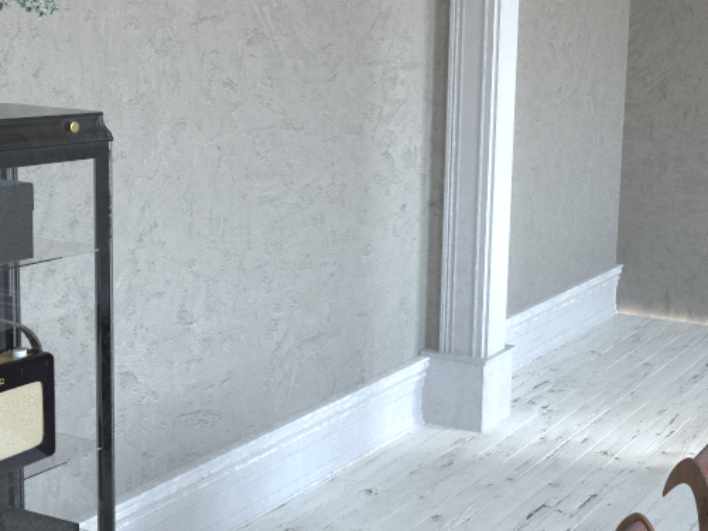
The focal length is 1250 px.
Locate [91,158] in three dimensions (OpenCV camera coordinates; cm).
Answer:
(-52, -21, 257)

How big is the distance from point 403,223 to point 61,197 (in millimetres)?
2586

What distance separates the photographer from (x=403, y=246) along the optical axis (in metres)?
5.01

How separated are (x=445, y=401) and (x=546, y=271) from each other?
4.53 ft

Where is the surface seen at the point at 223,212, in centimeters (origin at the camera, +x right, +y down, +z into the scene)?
(-40, -17, 399)

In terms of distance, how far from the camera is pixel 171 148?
374 centimetres

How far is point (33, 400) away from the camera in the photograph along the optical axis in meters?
2.52

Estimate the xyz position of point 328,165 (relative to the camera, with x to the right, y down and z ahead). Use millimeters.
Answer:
(-88, -353, 4469)

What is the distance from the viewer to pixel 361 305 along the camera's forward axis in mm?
4783

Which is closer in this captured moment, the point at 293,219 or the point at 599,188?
the point at 293,219

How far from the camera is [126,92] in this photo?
355 cm

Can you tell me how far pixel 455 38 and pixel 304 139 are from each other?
38.2 inches

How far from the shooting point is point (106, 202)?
8.62 ft

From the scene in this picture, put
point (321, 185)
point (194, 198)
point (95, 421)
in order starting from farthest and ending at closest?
point (321, 185) → point (194, 198) → point (95, 421)

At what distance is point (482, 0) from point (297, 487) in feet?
6.52

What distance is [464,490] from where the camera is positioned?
4532mm

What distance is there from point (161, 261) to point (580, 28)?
3.33m

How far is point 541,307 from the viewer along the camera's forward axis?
20.5 feet

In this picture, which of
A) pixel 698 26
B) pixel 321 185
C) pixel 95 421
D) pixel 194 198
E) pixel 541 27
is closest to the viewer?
pixel 95 421

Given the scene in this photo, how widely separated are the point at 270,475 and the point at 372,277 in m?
0.88

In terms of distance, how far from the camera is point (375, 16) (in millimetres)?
4616

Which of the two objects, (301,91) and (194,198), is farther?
(301,91)

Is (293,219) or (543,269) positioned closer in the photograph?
(293,219)
